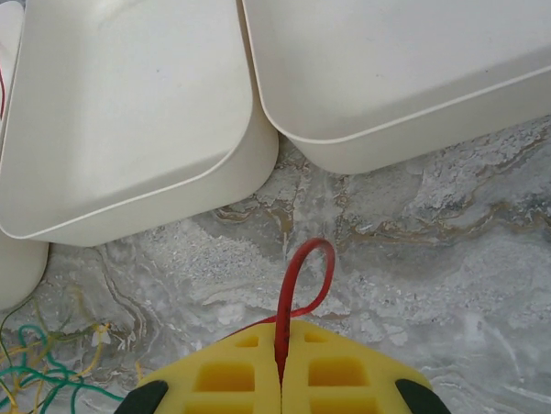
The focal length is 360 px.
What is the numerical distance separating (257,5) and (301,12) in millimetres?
61

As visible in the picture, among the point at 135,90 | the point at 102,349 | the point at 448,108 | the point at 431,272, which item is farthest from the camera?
the point at 135,90

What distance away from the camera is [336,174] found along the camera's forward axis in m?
0.286

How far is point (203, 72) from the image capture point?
37.0 cm

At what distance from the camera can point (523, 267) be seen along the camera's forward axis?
8.70 inches

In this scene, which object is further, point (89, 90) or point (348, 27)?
point (89, 90)

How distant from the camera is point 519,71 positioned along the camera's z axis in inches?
10.06

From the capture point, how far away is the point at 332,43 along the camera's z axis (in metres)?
0.320

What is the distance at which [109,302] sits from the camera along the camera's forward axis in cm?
33.0

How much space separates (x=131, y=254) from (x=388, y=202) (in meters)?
0.236

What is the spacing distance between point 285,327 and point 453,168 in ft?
0.719

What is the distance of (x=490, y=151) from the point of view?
0.816 feet

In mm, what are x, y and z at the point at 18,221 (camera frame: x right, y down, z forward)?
(-226, 13, 313)

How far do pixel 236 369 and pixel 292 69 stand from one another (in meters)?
0.297

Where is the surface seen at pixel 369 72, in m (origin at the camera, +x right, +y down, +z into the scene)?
(0.079, -0.112, 0.298)

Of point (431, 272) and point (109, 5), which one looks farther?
point (109, 5)

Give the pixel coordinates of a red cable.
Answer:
(316, 243)

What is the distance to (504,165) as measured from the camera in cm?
24.3
